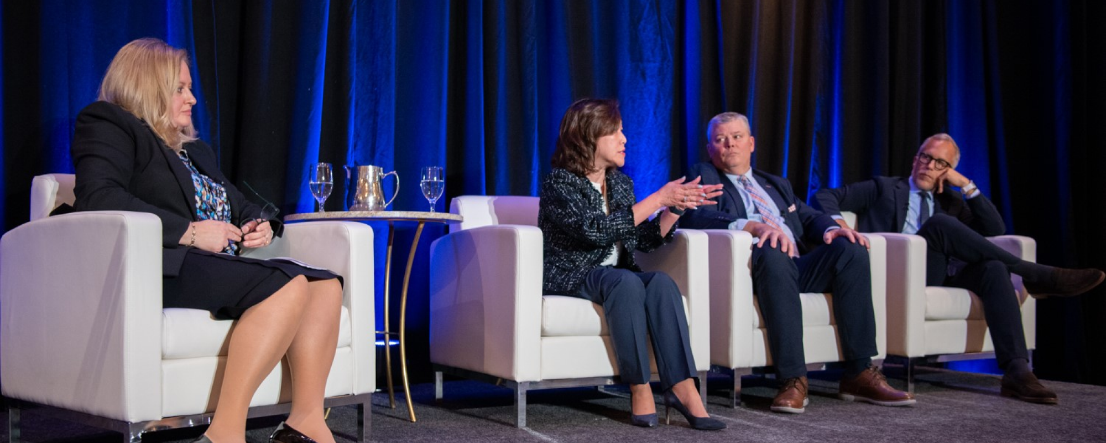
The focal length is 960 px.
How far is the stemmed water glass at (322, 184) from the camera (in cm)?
300.4
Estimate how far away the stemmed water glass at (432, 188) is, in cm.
314.6
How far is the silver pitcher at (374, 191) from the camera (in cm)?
308.6
